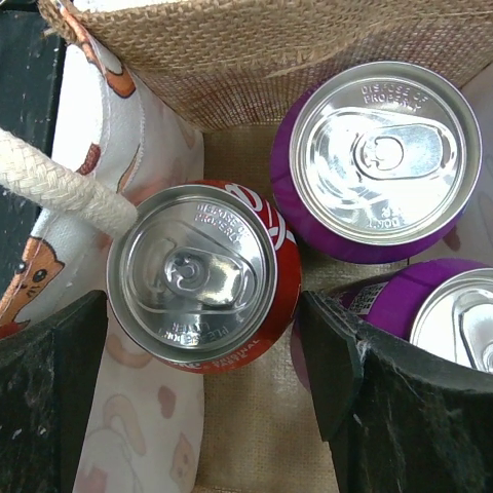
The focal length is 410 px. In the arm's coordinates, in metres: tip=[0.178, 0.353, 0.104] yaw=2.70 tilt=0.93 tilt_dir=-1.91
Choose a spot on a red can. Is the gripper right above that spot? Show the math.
Red can: pixel (200, 278)
Going straight down, the gripper lands at: (203, 297)
Error right in the picture ≈ 0.004 m
Error up in the picture ≈ 0.008 m
Picture right, in the arm's axes = (cos(yaw), sin(yaw)) = (cos(2.70), sin(2.70)) = (-0.904, 0.427)
Picture up, in the arm's axes = (-sin(yaw), cos(yaw)) = (-0.427, -0.904)
Move = error right × picture right + error up × picture up = 0.004 × (-0.904, 0.427) + 0.008 × (-0.427, -0.904) = (-0.007, -0.006) m
New position = tip + move = (0.178, 0.353) + (-0.007, -0.006) = (0.171, 0.347) m
Distance to move = √((-0.007)² + (-0.006)²) = 0.009 m
Lined up (within 0.02 m)? 0.009 < 0.02, so yes
